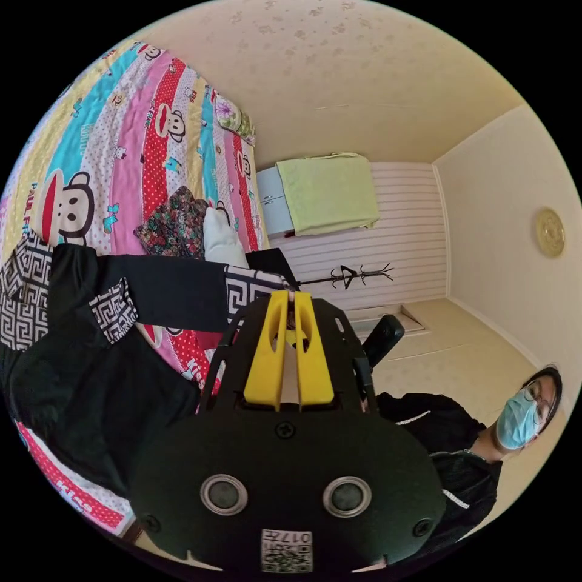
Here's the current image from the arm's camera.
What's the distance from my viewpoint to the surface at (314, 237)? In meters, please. ~2.27 m
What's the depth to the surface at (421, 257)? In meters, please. ~2.20 m
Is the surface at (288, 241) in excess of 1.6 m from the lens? Yep
